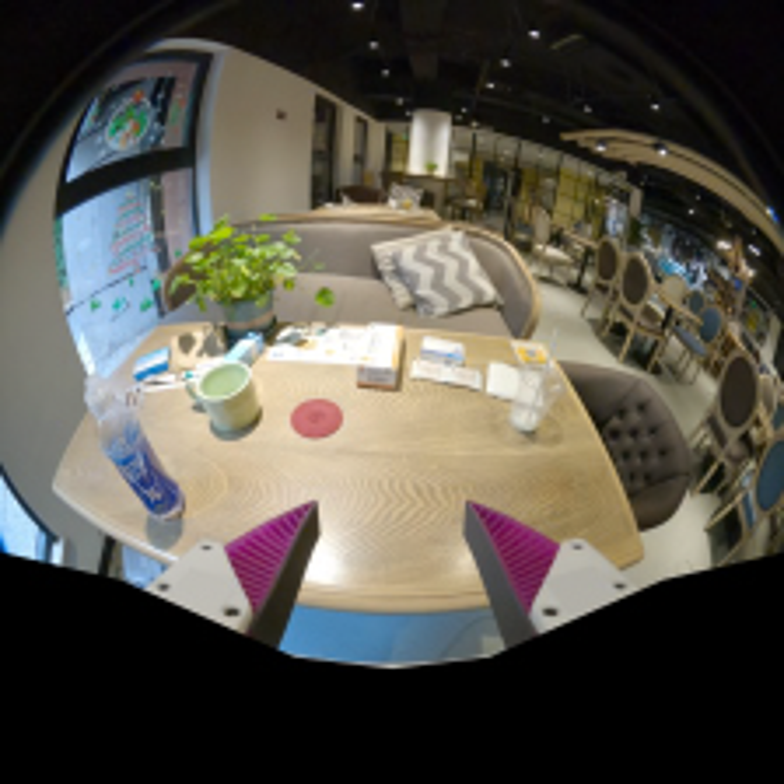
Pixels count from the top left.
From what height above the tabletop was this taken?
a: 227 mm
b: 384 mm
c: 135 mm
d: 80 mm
b
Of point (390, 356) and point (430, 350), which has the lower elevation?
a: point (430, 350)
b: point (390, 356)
a
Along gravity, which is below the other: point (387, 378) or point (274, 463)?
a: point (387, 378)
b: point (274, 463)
b
